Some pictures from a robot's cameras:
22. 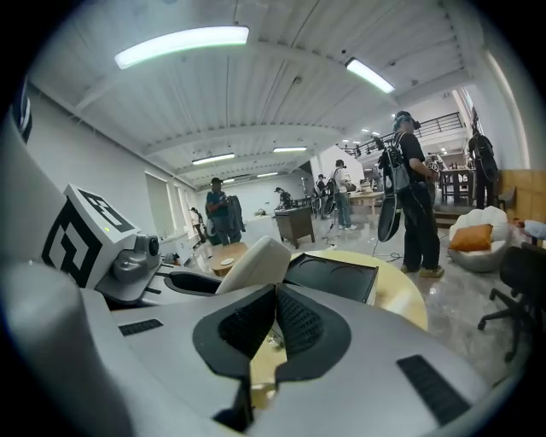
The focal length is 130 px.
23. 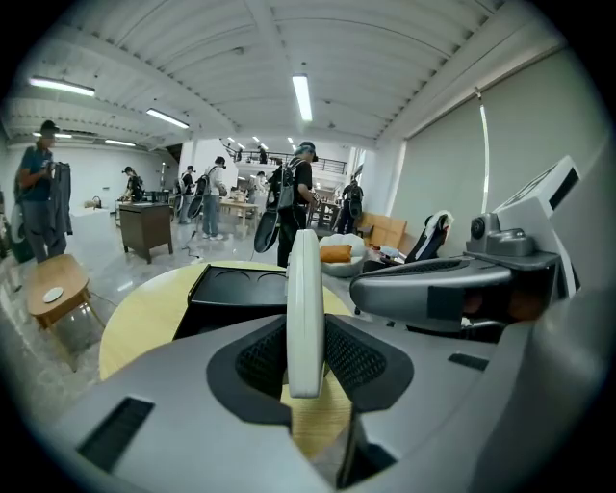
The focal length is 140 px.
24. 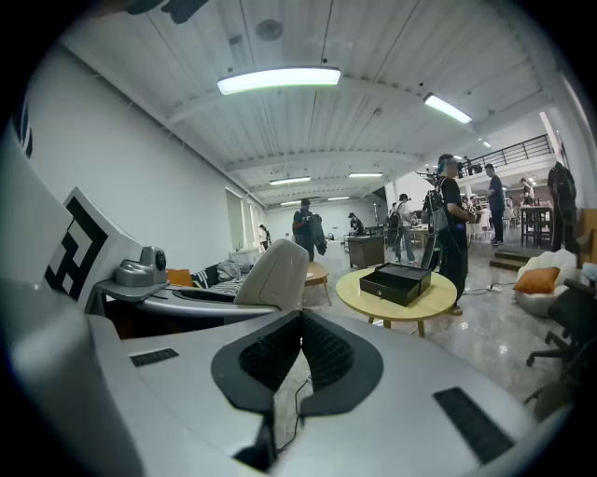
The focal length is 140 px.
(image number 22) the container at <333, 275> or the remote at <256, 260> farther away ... the container
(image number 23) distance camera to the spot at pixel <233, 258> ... 7 feet
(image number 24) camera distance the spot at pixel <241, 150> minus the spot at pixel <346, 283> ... 6 feet
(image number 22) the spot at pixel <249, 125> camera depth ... 9 feet
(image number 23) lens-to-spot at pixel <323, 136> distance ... 11 feet
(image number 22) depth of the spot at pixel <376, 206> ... 9 feet
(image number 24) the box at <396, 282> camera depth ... 2 feet
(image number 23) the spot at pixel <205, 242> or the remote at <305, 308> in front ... the remote at <305, 308>
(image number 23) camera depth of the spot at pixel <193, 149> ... 11 feet
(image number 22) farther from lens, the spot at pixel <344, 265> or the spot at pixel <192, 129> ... the spot at pixel <192, 129>
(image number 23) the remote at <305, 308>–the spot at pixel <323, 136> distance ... 14 feet
